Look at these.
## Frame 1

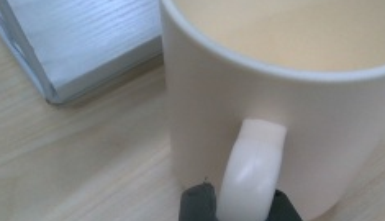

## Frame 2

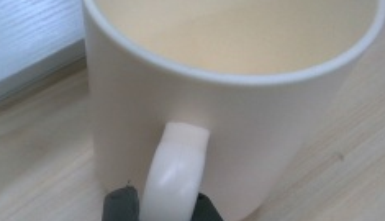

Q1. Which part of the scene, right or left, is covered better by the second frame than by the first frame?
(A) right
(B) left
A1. (A)

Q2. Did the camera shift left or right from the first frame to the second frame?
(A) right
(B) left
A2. (A)

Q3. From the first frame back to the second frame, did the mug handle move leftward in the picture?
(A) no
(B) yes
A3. (B)

